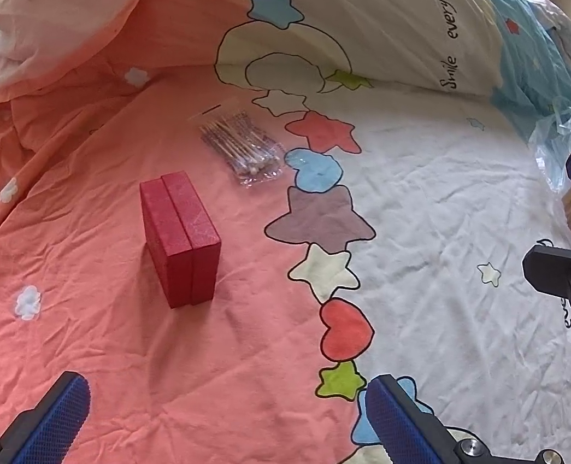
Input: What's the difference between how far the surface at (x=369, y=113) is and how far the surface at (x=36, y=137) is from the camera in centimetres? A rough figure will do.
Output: 11
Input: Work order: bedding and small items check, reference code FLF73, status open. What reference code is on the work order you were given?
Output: The reference code is FLF73.
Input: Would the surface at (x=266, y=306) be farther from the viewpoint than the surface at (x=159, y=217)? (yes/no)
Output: Yes
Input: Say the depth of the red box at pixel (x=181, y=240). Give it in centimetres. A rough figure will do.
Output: 19
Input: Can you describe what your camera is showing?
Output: A red box and a clear packet of thin sticks rest on a pink and white fabric printed with colourful stars and hearts, with parts of a gripper visible at the edges.
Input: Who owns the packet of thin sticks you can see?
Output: I can't tell from the photo who owns it.
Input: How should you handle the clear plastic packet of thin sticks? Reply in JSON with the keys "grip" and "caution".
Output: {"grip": "Pinch the packet gently across the bundle of sticks", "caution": "Avoid squeezing hard, as the thin sticks could bend or snap and the plastic could tear"}
